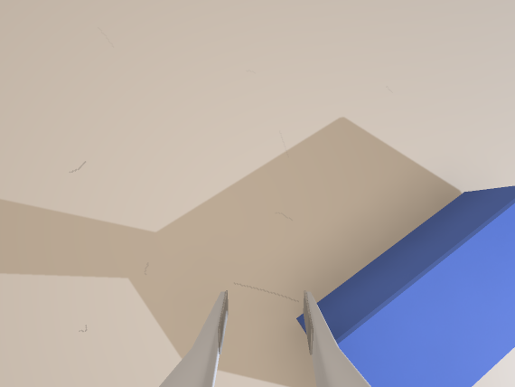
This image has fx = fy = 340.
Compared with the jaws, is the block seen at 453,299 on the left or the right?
right

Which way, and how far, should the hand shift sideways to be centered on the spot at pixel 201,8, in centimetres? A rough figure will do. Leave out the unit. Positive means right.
-4

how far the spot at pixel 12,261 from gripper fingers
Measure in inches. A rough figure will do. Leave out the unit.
5

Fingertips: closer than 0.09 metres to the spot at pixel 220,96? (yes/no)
No

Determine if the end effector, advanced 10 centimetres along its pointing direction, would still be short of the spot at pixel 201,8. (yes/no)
No

